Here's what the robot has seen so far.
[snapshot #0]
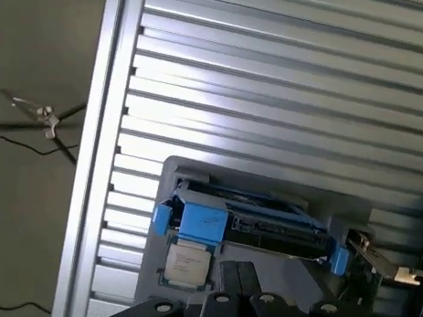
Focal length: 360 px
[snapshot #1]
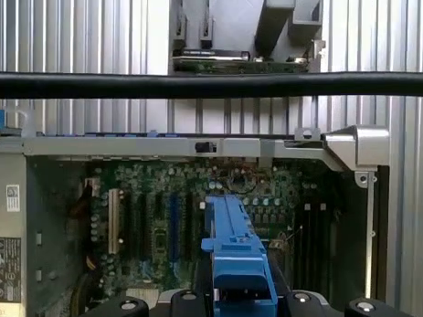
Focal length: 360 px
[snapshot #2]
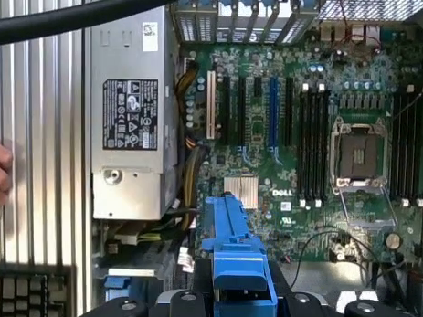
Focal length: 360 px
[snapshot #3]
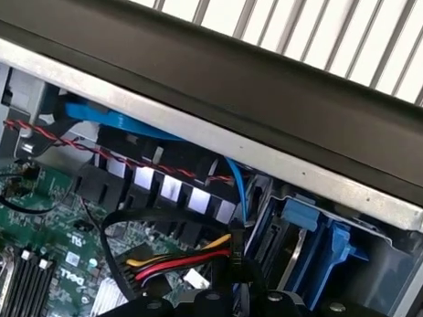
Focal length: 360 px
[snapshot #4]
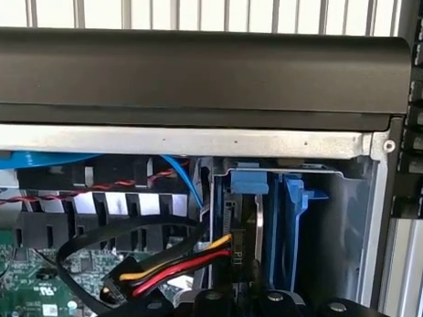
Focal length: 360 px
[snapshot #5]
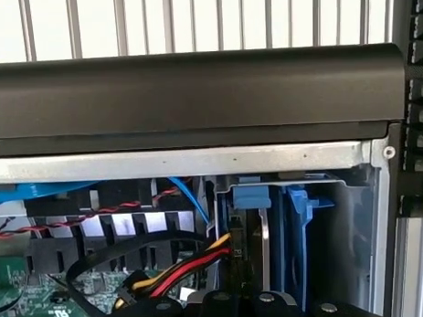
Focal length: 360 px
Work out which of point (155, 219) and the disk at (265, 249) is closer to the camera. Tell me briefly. Looks like the disk at (265, 249).
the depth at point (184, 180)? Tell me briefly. It's roughly 0.209 m from the lens.
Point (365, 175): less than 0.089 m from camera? no
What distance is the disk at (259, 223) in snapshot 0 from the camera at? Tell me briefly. That's 0.217 m.
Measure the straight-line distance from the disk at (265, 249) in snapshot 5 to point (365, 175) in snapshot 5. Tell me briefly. 0.056 m or so.
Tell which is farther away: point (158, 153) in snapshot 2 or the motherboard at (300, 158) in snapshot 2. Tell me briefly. It would be the motherboard at (300, 158) in snapshot 2.
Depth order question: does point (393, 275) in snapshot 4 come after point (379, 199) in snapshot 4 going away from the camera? yes
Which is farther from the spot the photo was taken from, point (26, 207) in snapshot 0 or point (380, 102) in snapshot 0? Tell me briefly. The more distant is point (26, 207) in snapshot 0.
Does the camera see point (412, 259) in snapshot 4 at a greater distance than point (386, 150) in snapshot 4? yes
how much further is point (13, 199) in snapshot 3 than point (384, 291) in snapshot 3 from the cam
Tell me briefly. 0.176 m more distance.
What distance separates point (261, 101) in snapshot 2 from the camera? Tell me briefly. Roughly 0.479 m.
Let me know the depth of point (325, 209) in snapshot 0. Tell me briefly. I'd say 0.369 m.
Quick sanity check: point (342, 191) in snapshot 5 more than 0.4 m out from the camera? no
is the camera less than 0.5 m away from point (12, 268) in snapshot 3 yes
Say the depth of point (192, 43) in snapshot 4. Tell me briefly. Point (192, 43) in snapshot 4 sits about 0.140 m away.
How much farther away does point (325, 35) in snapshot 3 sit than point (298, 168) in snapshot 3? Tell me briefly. Just about 0.164 m.
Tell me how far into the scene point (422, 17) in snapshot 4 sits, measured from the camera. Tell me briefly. Close to 0.280 m.
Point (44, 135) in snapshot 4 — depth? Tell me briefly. Approximately 0.143 m.
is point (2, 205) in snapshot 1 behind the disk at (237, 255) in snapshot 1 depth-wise yes
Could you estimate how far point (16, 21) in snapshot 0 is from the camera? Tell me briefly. Around 1.213 m.
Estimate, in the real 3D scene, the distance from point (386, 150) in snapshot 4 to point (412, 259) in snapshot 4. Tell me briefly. approx 0.250 m
